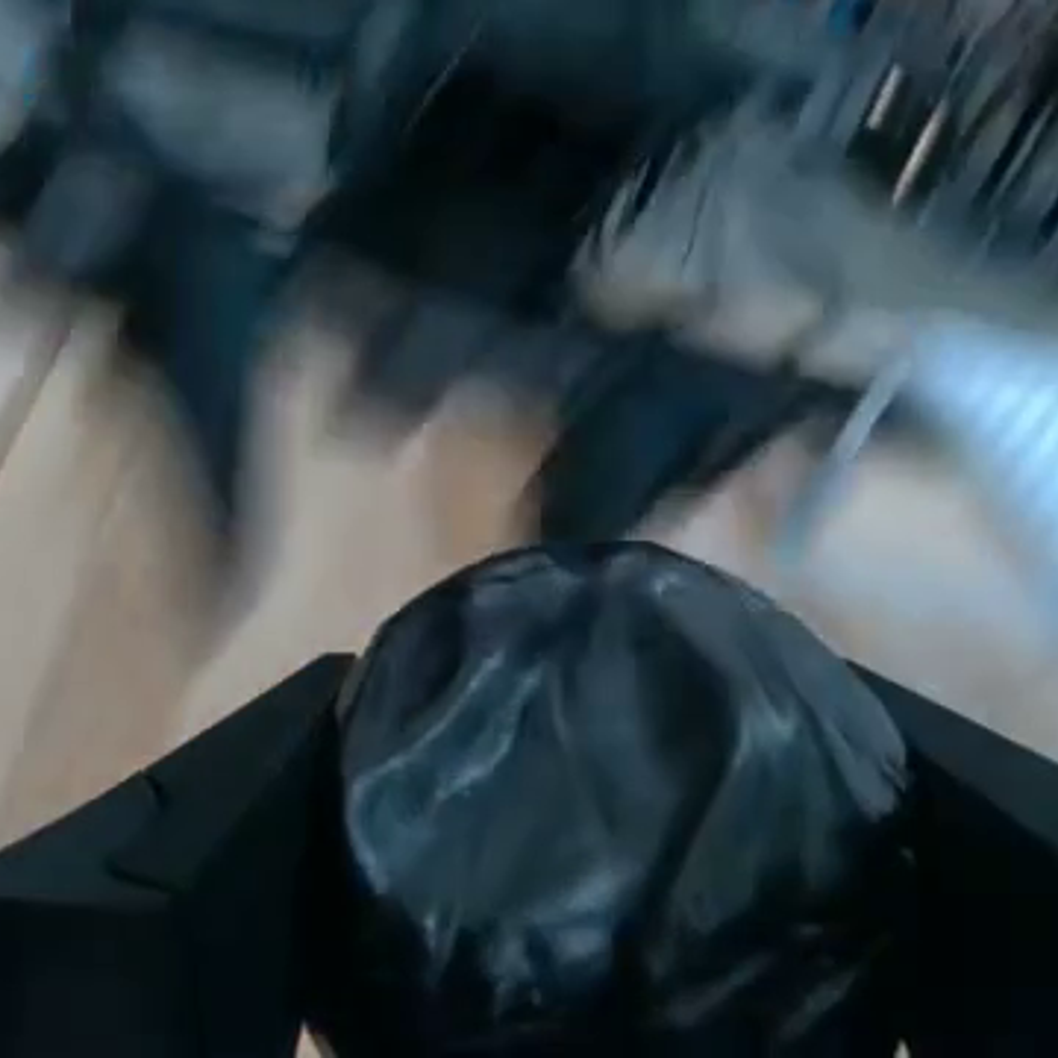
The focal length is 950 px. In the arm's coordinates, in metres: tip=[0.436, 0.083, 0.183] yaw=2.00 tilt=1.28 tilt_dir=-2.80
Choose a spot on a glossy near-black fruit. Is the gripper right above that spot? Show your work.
Glossy near-black fruit: at (615, 771)
Spot straight below the gripper: (591, 698)
Gap right in the image ~ -0.006 m (measured parallel to the ground, though from here the point appears right of the landing spot)
Gap up in the image ~ -0.026 m
Image right, in the arm's axes = (cos(yaw), sin(yaw)) = (cos(2.00), sin(2.00)) = (-0.416, 0.909)
Image up, in the arm's axes = (-sin(yaw), cos(yaw)) = (-0.909, -0.416)
Move = gap right * image right + gap up * image up = -0.006 * (-0.416, 0.909) + (-0.026) * (-0.909, -0.416) = (0.026, 0.005) m
Target = tip + move = (0.436, 0.083) + (0.026, 0.005) = (0.462, 0.088) m
Distance to move = sqrt(0.026**2 + 0.005**2) = 0.026 m
Lined up (within 0.02 m)? 0.026 >= 0.02, so no
